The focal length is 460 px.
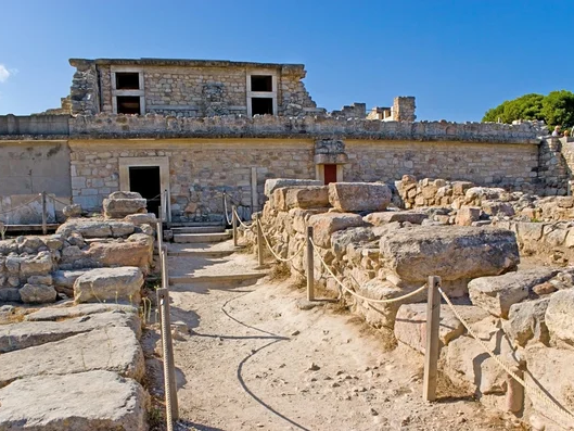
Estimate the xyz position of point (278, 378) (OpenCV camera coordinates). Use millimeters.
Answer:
(-73, 1368, 3877)

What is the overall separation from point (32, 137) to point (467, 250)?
1271cm

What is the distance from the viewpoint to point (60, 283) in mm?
5600

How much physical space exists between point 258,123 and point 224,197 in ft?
8.60

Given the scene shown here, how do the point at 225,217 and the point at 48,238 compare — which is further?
the point at 225,217

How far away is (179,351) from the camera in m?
4.57

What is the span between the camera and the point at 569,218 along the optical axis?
297 inches

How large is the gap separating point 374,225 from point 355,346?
2098 mm

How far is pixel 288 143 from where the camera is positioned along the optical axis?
1463 centimetres

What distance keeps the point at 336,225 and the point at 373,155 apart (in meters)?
10.1

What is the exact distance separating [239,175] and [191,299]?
810 cm

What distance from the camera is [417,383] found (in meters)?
3.45

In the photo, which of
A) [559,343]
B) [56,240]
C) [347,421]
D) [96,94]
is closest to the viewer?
[559,343]

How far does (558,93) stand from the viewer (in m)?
33.4

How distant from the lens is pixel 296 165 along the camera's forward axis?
14.8 m

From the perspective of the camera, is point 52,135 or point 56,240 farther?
point 52,135

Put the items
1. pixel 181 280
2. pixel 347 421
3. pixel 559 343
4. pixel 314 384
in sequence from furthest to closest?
pixel 181 280 → pixel 314 384 → pixel 347 421 → pixel 559 343

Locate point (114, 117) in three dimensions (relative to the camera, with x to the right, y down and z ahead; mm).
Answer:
(-5041, -2854, 13459)

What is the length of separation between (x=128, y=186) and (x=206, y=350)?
10037 millimetres

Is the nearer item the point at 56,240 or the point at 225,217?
the point at 56,240

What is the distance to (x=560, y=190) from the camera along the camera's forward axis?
1650 centimetres

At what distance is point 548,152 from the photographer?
16.9 m

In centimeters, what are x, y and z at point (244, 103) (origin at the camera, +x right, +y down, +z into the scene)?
(-184, -486, 2006)
